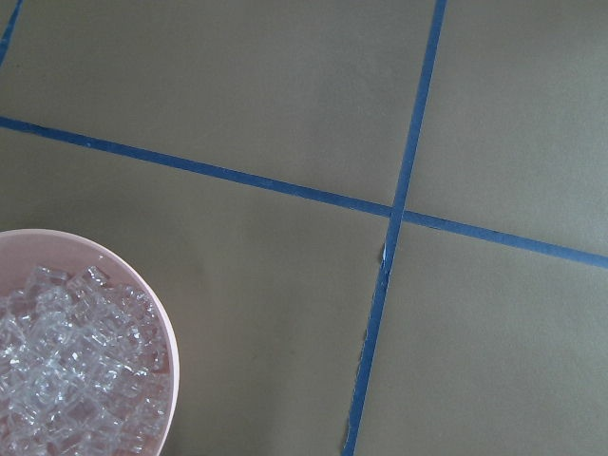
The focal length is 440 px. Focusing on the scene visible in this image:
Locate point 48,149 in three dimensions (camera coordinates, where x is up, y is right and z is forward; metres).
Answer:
(0.071, -0.236, 0.404)

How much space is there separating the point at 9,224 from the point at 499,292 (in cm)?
43.8

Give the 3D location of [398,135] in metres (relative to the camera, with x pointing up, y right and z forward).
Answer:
(0.086, 0.087, 0.412)

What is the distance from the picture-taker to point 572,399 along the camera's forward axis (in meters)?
0.371

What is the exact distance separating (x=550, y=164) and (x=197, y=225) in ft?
1.085

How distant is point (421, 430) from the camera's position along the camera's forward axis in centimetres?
36.5

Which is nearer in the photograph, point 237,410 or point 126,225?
point 237,410

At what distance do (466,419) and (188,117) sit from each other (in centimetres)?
36.3

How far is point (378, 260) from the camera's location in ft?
1.280

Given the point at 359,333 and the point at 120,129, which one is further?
the point at 120,129

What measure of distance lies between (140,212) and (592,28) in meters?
0.476

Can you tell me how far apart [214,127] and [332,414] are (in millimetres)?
275

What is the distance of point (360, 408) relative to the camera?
367mm

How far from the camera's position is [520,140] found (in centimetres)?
41.3

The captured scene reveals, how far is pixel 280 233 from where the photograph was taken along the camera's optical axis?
1.290 ft

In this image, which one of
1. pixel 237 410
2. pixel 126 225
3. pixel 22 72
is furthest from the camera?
pixel 22 72

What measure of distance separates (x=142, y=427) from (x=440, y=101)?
1.236ft

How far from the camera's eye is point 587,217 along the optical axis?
0.401 metres

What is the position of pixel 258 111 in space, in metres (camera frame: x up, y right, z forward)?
(0.109, -0.044, 0.414)

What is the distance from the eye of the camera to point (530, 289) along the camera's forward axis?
388 mm

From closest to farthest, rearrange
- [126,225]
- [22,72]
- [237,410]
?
[237,410] → [126,225] → [22,72]

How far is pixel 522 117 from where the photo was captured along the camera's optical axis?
0.418 metres
